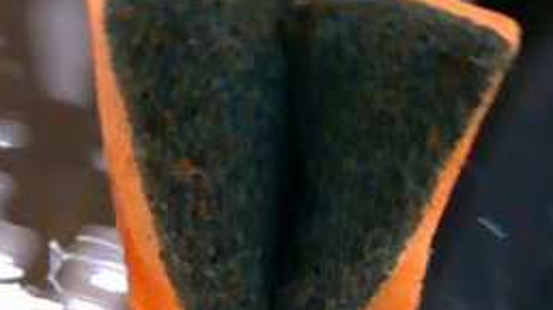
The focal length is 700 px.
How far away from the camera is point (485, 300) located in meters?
0.212

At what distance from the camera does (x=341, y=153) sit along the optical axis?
8.9 cm

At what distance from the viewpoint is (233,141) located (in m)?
0.085

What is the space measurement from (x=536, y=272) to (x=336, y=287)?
0.145 meters

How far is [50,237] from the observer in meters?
0.188

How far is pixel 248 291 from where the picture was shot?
85 millimetres

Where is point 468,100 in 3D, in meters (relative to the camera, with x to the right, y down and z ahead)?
(0.024, -0.007, 0.089)

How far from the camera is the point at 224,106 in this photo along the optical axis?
0.279 ft

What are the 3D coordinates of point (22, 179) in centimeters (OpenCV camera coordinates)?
(-6.7, 0.6, 18.2)

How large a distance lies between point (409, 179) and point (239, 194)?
0.071 feet

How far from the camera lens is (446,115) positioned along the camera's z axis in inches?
3.48

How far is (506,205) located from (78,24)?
130mm

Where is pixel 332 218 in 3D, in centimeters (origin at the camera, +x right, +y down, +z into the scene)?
(0.7, 0.8, 8.8)

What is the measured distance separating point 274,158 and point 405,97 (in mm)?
18

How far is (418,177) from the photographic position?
0.089 m

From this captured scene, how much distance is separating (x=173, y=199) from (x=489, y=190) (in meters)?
0.139

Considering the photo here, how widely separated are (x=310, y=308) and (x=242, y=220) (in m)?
0.014

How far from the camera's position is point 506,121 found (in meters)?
0.197
